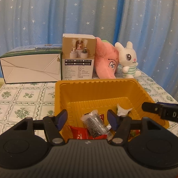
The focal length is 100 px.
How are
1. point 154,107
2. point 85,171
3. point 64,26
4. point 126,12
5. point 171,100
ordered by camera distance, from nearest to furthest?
point 85,171 < point 154,107 < point 171,100 < point 126,12 < point 64,26

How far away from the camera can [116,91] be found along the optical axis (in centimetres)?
33.9

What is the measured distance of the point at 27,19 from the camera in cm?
50.0

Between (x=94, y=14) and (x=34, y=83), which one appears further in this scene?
(x=94, y=14)

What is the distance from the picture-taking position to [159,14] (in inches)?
18.45

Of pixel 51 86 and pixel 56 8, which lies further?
pixel 56 8

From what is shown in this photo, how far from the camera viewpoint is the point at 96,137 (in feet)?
0.68

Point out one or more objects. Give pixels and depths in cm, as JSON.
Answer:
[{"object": "white packet", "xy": [121, 110], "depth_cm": 28.1}, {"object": "pink plush", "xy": [105, 61], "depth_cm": 43.5}, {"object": "red packet", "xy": [79, 132], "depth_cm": 20.4}, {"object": "yellow plastic tray", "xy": [85, 87], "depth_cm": 30.4}, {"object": "white rabbit plush", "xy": [128, 59], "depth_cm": 41.8}, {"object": "humidifier box", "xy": [78, 57], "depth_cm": 39.3}]

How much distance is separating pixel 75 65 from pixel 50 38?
1.372 feet

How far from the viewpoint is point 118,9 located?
0.46m

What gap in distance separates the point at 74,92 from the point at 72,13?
53.9 centimetres

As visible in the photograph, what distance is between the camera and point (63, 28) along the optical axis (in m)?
0.58

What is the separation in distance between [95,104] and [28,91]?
24.9 centimetres

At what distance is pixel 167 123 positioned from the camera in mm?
198

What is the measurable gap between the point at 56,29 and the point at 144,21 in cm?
63.2

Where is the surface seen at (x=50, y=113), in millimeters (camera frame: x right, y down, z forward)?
(-109, 71, 272)

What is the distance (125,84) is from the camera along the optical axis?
0.34 metres

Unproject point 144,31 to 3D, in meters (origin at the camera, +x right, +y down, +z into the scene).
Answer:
(0.399, -0.412, 0.570)
